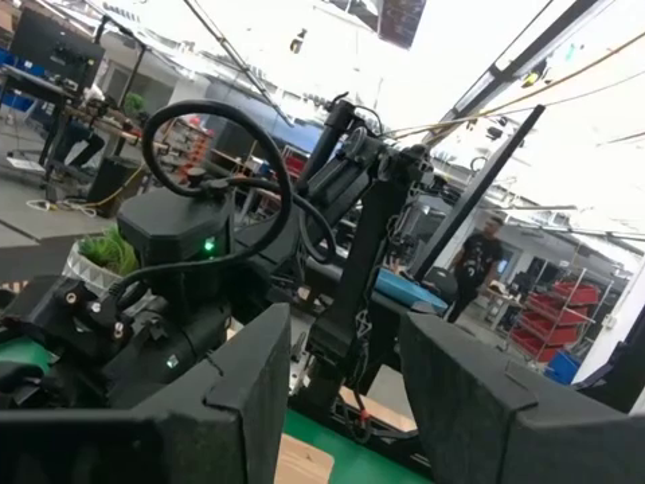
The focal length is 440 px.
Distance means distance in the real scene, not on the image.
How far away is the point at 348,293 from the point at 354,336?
6.3 cm

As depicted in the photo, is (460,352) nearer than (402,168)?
Yes

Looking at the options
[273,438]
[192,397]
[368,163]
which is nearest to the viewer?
[192,397]

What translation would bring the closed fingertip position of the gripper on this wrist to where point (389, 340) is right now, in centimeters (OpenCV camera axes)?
(15.7, 22.3, 96.7)

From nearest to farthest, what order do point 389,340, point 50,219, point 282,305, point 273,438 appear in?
point 273,438, point 282,305, point 389,340, point 50,219

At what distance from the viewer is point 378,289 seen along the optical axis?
3.526 ft

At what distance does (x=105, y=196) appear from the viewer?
14.295 feet

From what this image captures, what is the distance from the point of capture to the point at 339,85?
208.48 inches

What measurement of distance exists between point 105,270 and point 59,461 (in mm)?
564

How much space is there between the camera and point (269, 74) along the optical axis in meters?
5.50

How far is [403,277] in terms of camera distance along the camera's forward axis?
1213 millimetres

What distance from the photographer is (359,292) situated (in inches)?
22.56

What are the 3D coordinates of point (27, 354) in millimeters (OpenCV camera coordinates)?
(-375, 143, 533)

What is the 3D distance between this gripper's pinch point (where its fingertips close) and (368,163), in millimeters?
408

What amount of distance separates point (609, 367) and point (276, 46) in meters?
5.49

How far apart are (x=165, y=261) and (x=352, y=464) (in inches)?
20.20

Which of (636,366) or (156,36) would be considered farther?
(156,36)

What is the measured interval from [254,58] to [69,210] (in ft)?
9.66

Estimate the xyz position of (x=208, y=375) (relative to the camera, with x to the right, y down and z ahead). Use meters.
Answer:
(-0.018, 0.021, 0.067)

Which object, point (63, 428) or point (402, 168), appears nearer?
point (63, 428)

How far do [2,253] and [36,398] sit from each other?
315.0 cm

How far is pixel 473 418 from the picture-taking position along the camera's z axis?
69mm

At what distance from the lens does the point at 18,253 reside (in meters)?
2.87

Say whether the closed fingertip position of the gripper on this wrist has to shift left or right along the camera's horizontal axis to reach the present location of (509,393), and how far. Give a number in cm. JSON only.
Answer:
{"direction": "right", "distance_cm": 2.1}

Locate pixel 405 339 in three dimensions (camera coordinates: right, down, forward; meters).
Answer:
(0.019, 0.022, 0.099)

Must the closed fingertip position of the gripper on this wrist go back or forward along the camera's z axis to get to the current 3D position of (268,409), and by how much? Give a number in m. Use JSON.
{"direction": "back", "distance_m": 0.035}

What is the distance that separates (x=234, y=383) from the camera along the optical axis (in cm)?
6.4
